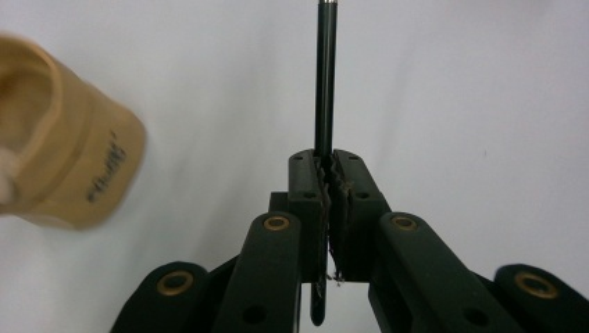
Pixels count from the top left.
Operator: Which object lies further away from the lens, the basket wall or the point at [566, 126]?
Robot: I can't find the basket wall in this picture.
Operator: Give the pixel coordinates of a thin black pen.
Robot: [324, 77]
